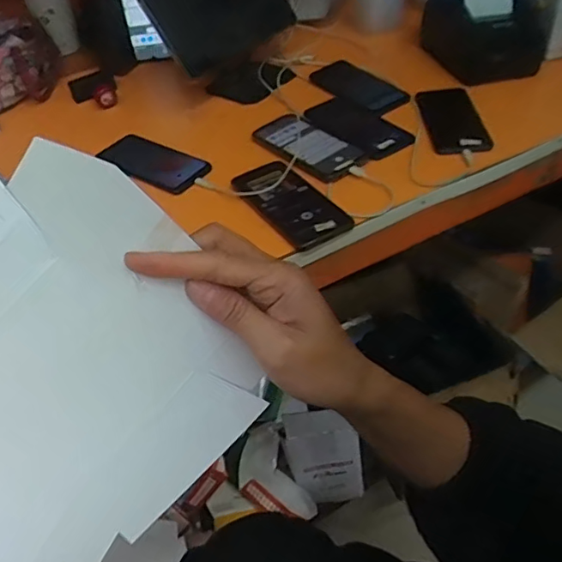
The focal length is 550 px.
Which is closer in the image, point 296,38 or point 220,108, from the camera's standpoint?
point 220,108

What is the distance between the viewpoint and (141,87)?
89.0 cm

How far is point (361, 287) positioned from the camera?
118.6 cm

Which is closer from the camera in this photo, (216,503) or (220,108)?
(220,108)

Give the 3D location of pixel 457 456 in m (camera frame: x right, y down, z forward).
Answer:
(0.116, 0.115, 0.359)

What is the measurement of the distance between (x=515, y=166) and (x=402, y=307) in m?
0.46

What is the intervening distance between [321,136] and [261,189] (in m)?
0.14

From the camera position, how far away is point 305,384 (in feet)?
0.93

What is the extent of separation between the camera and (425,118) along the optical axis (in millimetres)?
769

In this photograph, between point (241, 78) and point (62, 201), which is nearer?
point (62, 201)

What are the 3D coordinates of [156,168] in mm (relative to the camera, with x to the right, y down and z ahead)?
(-171, -154, 751)

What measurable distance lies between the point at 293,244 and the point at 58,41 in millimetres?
716

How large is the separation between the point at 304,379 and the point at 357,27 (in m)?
0.93

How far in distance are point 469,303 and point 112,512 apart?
36.55 inches

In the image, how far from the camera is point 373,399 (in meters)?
0.31

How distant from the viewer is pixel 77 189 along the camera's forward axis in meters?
0.24

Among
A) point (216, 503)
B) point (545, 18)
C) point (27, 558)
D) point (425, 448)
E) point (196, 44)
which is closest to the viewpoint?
point (27, 558)

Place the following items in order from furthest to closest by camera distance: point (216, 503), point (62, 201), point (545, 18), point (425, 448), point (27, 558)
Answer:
point (216, 503) → point (545, 18) → point (425, 448) → point (27, 558) → point (62, 201)

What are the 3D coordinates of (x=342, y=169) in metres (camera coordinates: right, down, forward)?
(0.080, -0.144, 0.707)

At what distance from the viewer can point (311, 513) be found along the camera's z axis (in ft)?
3.31

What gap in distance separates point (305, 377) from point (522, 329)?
0.99m

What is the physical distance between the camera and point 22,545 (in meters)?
0.28

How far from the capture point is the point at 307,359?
0.912ft
